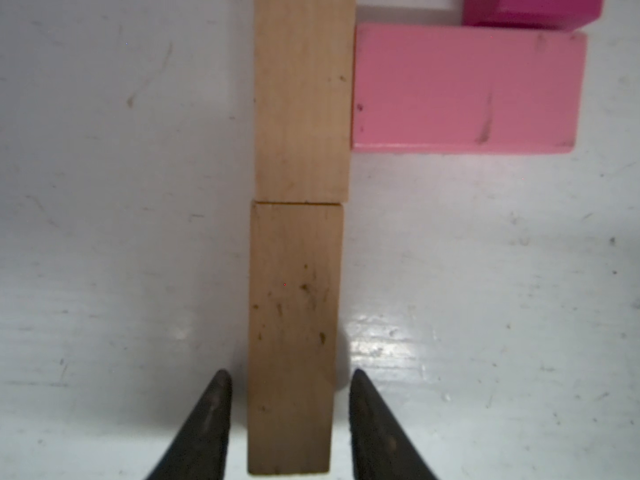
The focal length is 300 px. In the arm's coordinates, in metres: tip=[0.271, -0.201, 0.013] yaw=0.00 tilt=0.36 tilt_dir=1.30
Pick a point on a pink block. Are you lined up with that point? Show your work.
Pink block: pixel (453, 88)
Spot straight below the gripper: (287, 383)
Gap right in the image ≈ 0.041 m
Gap up in the image ≈ 0.081 m
Image right, in the arm's axes = (cos(yaw), sin(yaw)) = (cos(0.00), sin(0.00)) = (1.000, 0.000)
Image up, in the arm's axes = (-sin(yaw), cos(yaw)) = (0.000, 1.000)
Move = gap right × image right + gap up × image up = 0.041 × (1.000, 0.000) + 0.081 × (0.000, 1.000) = (0.041, 0.081) m
Goal = tip + move = (0.271, -0.201) + (0.041, 0.081) = (0.312, -0.120) m
Distance to move = √(0.041² + 0.081²) = 0.091 m
Lined up (within 0.02 m)? 0.091 ≥ 0.02, so no
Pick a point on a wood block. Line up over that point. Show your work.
Wood block: pixel (296, 232)
Spot straight below the gripper: (287, 383)
Gap right in the image ≈ 0.001 m
Gap up in the image ≈ 0.047 m
Image right, in the arm's axes = (cos(yaw), sin(yaw)) = (cos(0.00), sin(0.00)) = (1.000, 0.000)
Image up, in the arm's axes = (-sin(yaw), cos(yaw)) = (0.000, 1.000)
Move = gap right × image right + gap up × image up = 0.001 × (1.000, 0.000) + 0.047 × (0.000, 1.000) = (0.001, 0.047) m
Goal = tip + move = (0.271, -0.201) + (0.001, 0.047) = (0.272, -0.154) m
Distance to move = √(0.001² + 0.047²) = 0.047 m
Lined up before moving (within 0.02 m)? 0.047 ≥ 0.02, so no
